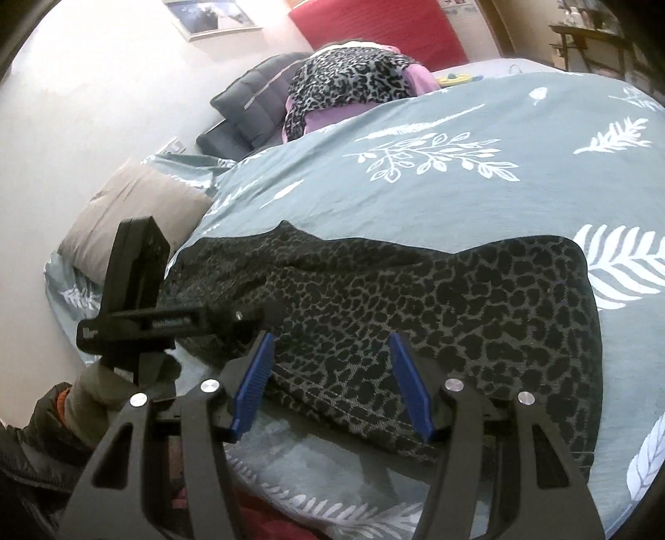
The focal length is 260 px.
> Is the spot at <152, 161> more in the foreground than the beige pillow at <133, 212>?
Nope
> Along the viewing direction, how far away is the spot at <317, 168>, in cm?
54.8 cm
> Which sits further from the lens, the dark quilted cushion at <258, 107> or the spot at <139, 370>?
The dark quilted cushion at <258, 107>
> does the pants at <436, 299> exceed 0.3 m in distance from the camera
Nope
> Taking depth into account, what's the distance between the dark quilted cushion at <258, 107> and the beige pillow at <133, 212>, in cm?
104.5 cm
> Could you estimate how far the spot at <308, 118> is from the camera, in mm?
964 mm
